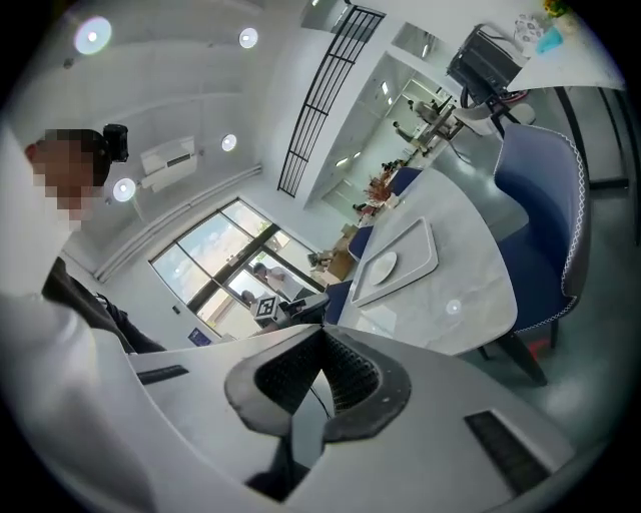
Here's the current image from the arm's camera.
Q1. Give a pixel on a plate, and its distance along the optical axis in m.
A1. (x=385, y=266), 0.57 m

